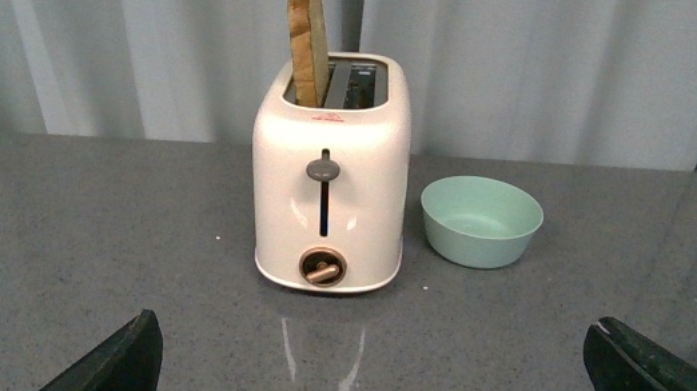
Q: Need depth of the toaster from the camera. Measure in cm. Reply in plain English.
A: The depth at the toaster is 39.2 cm.
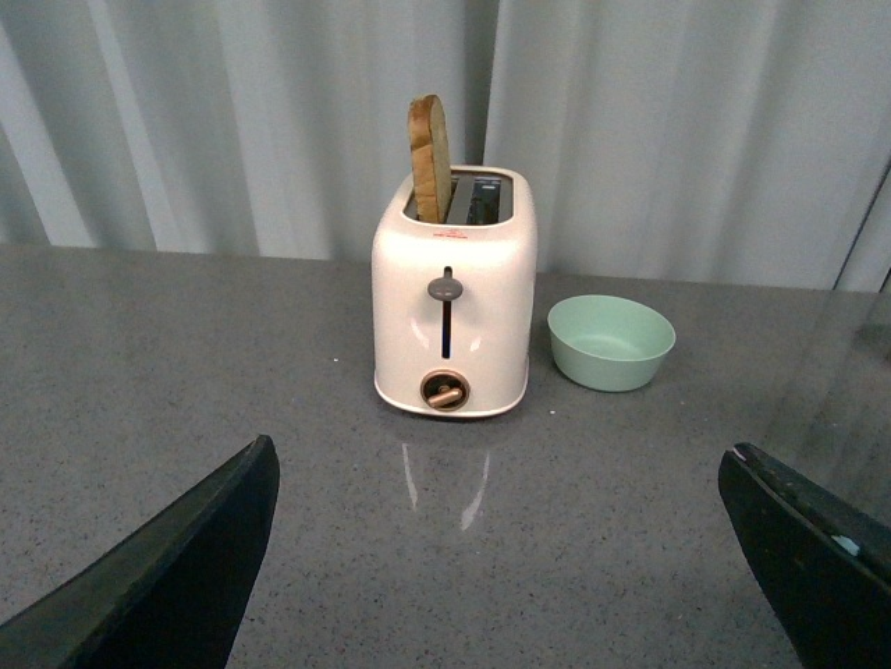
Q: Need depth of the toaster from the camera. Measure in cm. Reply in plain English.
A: The depth at the toaster is 38.4 cm.
